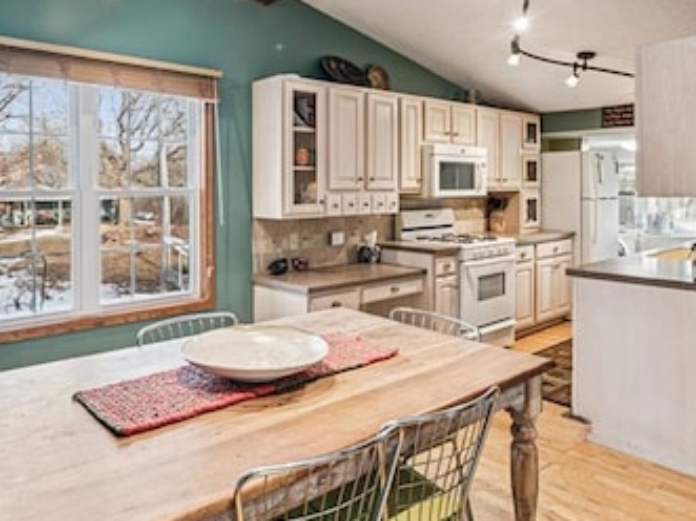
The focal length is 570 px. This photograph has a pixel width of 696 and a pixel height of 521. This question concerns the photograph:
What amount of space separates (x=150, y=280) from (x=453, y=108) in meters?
3.03

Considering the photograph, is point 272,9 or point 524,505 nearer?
point 524,505

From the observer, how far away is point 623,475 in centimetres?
310

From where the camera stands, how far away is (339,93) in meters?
3.99

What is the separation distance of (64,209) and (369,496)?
233 cm

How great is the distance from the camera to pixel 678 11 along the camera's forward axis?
12.3ft

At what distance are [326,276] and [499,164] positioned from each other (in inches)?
101

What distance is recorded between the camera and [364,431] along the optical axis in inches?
60.0

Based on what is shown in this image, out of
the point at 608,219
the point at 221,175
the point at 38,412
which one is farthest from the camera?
the point at 608,219

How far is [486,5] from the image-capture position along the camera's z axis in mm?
3882

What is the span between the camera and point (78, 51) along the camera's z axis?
2.80 metres

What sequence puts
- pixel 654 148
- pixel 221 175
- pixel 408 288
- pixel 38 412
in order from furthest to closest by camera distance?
pixel 408 288, pixel 221 175, pixel 654 148, pixel 38 412

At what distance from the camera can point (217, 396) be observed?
65.6 inches

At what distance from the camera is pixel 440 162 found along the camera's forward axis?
4.85 metres

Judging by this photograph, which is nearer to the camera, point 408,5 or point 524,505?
point 524,505

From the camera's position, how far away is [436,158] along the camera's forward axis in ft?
15.7

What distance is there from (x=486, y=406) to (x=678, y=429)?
1.96 m

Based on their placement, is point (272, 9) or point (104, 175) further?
point (272, 9)

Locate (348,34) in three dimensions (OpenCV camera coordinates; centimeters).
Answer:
(-2, -183, 446)

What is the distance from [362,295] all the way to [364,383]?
83.8 inches

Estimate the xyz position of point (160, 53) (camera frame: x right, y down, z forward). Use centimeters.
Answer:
(-115, -127, 323)

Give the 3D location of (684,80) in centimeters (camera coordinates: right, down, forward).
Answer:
(161, -90, 298)

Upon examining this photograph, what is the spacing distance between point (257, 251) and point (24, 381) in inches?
90.5
